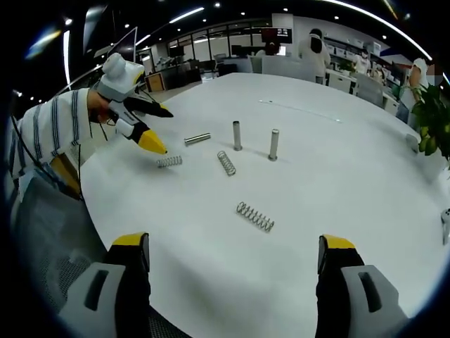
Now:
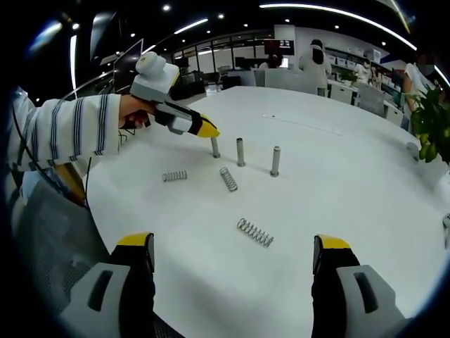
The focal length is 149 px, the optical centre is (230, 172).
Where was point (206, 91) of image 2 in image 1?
[202, 79]
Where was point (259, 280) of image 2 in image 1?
[259, 269]
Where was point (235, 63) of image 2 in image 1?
[231, 50]
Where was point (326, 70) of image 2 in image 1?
[325, 60]
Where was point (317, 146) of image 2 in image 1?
[316, 132]
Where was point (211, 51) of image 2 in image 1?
[208, 39]
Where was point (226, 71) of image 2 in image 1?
[222, 59]
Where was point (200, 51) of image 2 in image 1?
[196, 40]
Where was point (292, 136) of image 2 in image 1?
[291, 121]
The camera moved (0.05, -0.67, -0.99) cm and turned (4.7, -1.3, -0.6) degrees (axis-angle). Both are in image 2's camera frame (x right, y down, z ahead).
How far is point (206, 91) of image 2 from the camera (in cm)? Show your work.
Same point in image 1: (202, 79)
Lens distortion: too large to triangulate
Depth by eye ≈ 457.1 cm
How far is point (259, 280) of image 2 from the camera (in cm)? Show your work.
Same point in image 1: (259, 269)
Lens distortion: too large to triangulate
Depth by eye ≈ 14.0 cm
